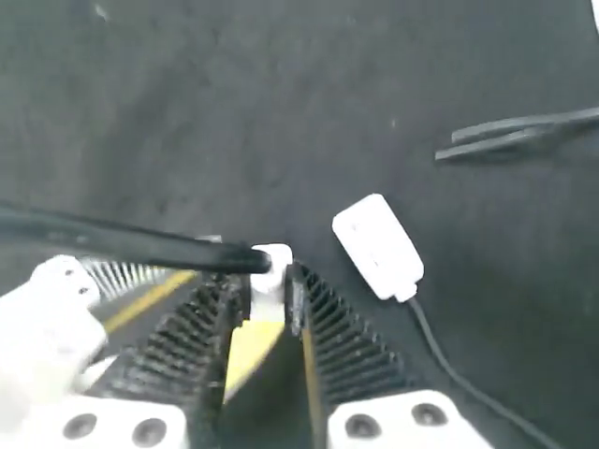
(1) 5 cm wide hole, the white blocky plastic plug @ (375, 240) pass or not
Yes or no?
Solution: yes
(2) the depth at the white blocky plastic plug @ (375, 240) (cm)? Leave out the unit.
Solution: 21.8
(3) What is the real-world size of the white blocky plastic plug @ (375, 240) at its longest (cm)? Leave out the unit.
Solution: 5.8
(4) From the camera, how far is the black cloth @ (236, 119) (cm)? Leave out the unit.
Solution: 24.7
